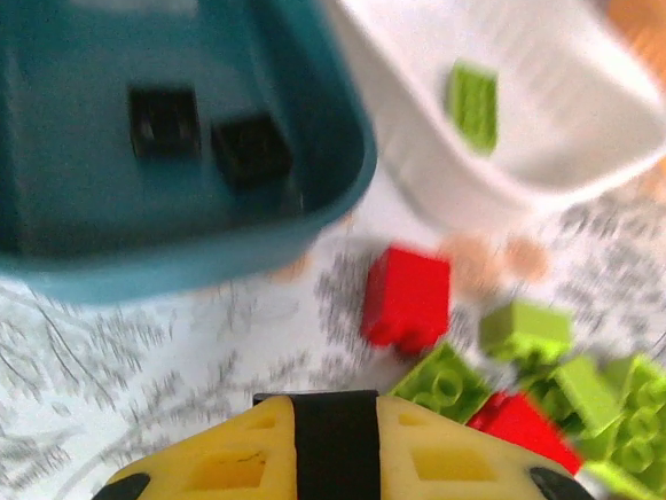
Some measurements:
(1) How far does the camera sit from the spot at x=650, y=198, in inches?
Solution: 13 in.
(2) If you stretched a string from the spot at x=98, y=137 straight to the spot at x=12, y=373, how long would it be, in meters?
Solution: 0.12 m.
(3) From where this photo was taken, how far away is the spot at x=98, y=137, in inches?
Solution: 9 in.
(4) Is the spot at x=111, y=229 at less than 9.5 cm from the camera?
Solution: No.
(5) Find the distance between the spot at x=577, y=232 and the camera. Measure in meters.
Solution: 0.29 m.
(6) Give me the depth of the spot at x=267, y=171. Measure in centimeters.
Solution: 22 cm.
